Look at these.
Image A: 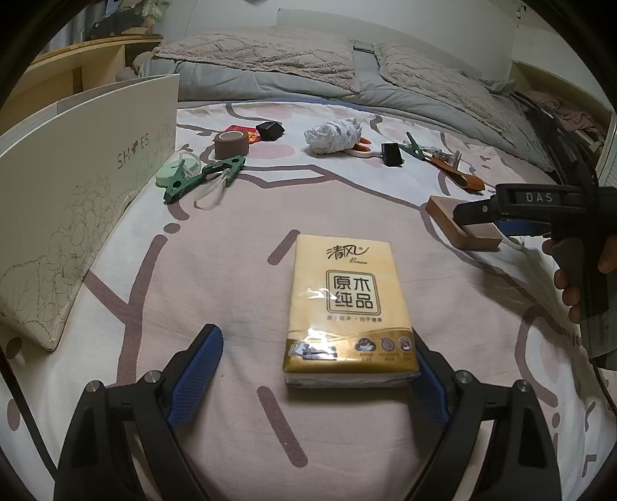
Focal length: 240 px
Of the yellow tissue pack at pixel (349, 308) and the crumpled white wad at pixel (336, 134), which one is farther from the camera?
crumpled white wad

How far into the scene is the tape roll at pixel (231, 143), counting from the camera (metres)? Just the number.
0.233

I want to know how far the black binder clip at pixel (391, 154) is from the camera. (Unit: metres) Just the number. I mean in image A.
0.267

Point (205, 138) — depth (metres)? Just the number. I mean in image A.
0.291

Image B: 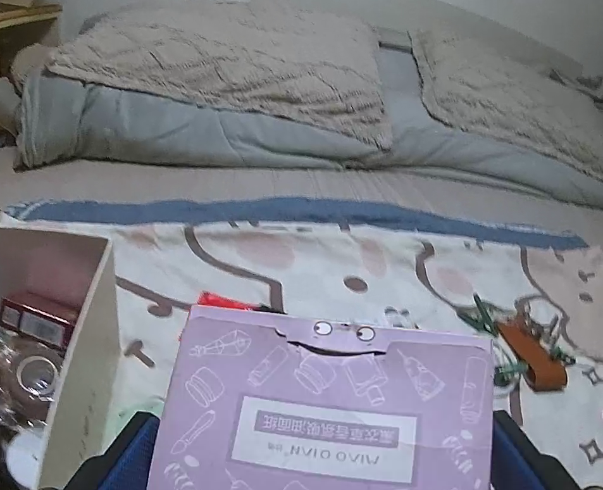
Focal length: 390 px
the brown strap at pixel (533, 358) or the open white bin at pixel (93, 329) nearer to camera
open white bin

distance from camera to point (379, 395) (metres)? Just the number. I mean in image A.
0.091

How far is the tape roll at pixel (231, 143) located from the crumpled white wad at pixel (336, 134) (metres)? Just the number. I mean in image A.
0.118

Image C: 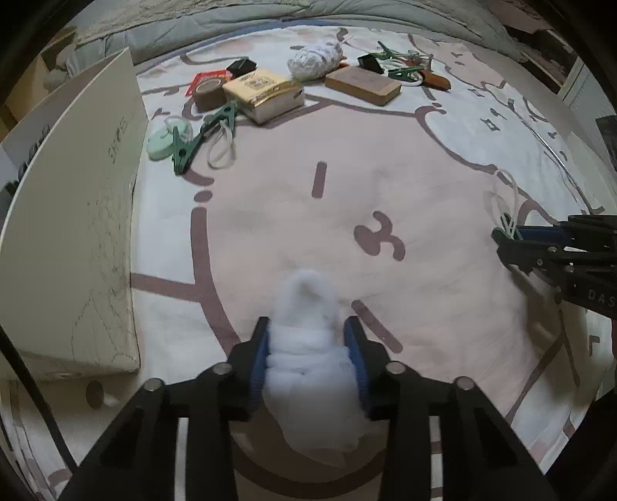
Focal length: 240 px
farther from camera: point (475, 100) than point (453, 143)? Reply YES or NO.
YES

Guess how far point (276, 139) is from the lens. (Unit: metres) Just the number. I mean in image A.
0.293

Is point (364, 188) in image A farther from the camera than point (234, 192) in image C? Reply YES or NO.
YES

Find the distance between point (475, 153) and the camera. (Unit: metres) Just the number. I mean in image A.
0.419

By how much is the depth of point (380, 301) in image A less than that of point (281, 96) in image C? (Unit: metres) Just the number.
0.074

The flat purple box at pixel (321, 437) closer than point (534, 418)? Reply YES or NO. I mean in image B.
YES

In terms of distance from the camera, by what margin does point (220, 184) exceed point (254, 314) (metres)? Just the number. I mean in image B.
0.509

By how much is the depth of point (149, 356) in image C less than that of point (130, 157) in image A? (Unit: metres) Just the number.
0.043

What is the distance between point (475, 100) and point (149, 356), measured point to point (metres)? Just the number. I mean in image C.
0.484

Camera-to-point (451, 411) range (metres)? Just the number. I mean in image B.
0.094

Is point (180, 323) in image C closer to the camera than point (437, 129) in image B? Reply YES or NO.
YES

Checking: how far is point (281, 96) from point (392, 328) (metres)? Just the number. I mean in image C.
0.206

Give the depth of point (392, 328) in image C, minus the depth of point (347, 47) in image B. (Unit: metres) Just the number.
-0.681

